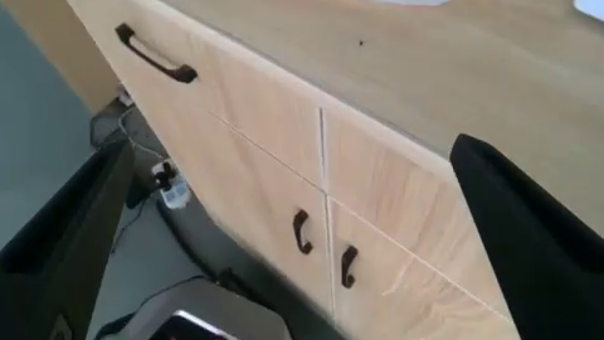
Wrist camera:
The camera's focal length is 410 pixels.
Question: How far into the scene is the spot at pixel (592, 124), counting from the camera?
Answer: 0.233 m.

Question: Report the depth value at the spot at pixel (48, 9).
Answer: 1.154 m.

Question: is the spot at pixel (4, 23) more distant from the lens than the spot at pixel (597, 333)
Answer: Yes.

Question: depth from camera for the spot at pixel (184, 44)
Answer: 0.326 m.

